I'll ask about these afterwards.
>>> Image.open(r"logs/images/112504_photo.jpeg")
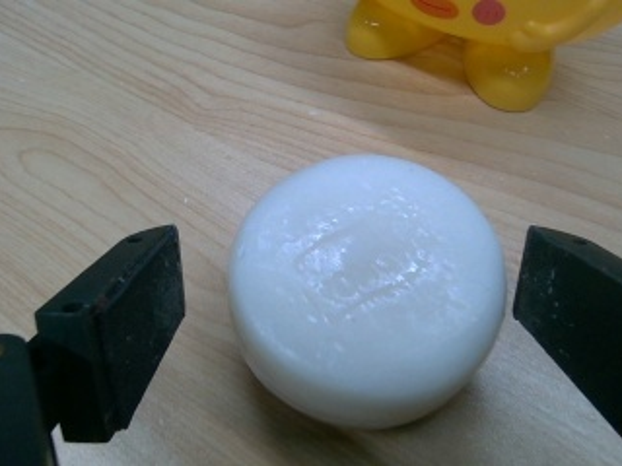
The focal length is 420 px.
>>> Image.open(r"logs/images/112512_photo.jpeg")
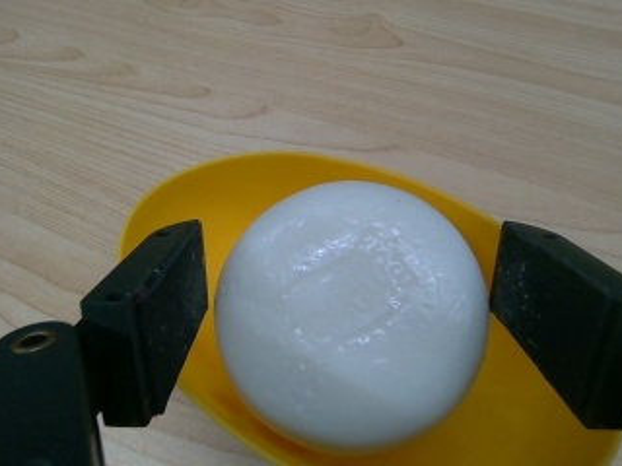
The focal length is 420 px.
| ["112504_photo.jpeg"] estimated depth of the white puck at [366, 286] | 9 centimetres |
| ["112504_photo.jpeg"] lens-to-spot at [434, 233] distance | 10 centimetres |
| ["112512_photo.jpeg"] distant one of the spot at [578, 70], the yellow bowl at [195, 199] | the spot at [578, 70] |
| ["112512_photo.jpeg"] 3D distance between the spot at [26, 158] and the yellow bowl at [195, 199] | 14 centimetres |
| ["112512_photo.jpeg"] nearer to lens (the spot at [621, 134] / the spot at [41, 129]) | the spot at [621, 134] |
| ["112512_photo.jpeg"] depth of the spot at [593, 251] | 16 centimetres |
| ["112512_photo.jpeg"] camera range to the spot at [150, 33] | 24 centimetres |
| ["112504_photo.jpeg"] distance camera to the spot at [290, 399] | 9 centimetres |
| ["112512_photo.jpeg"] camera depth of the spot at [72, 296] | 17 centimetres |
